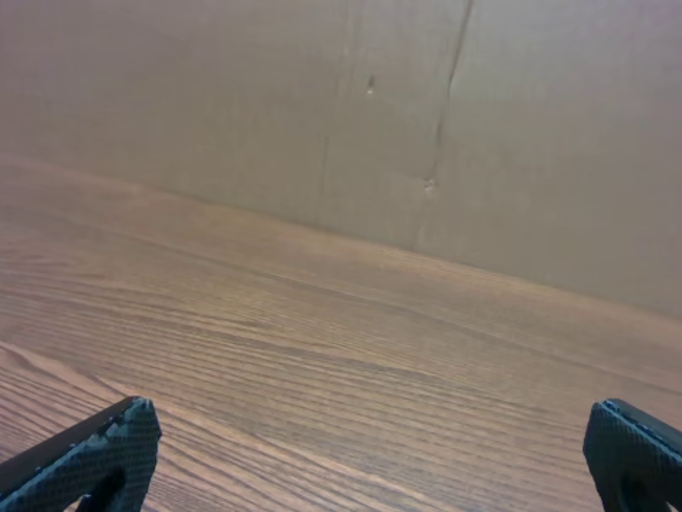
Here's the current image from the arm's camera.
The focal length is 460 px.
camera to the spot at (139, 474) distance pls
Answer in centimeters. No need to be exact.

It's about 9 cm away.

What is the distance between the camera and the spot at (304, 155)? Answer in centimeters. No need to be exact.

Around 65 cm.

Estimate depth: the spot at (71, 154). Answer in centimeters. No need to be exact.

About 78 cm from the camera.

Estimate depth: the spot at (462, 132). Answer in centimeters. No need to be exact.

I'd say 58 cm.

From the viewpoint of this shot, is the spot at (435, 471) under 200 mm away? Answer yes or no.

no

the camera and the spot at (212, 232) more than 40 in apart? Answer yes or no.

no

